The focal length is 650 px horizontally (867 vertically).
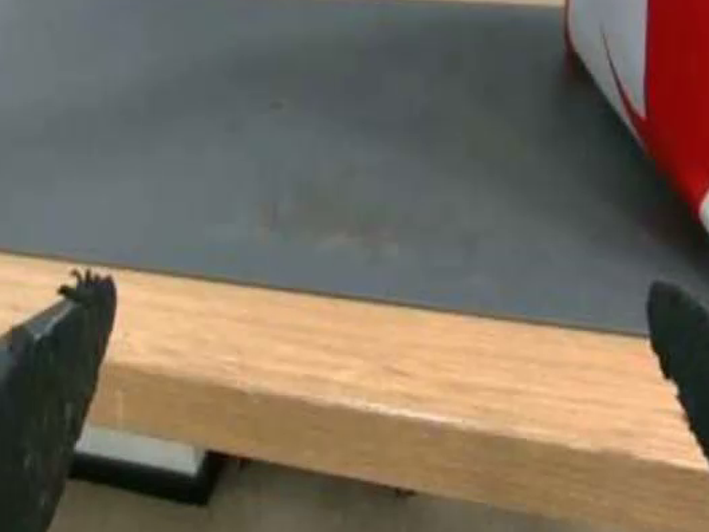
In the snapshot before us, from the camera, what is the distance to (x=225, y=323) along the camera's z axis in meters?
0.246

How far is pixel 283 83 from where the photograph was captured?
16.78 inches

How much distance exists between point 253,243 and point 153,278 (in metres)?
0.044

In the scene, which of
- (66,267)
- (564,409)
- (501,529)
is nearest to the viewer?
(564,409)

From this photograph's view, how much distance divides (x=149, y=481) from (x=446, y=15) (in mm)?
944

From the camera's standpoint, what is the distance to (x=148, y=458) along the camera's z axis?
4.038ft

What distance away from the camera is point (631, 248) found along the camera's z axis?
0.934 feet

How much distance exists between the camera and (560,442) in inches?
8.34

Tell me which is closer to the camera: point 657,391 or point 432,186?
point 657,391

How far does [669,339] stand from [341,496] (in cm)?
116.3

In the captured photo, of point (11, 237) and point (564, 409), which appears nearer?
point (564, 409)

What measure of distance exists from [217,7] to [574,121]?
32.4cm

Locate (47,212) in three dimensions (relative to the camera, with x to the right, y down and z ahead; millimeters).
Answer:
(-144, -19, 301)

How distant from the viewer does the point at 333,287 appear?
0.261m

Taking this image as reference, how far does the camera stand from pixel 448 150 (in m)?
0.355

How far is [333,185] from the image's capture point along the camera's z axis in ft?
1.064

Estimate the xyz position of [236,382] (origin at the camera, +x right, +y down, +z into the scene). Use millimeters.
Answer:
(-42, 31, 227)

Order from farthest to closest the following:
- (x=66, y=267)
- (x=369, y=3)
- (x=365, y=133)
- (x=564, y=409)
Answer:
1. (x=369, y=3)
2. (x=365, y=133)
3. (x=66, y=267)
4. (x=564, y=409)

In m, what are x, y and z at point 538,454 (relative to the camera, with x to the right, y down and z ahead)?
(0.060, 0.047, 0.215)

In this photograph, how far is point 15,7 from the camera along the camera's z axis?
22.24 inches

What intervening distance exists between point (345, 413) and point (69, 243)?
14.2 centimetres

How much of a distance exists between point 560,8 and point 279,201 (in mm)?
370

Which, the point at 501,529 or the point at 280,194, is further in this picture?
the point at 501,529
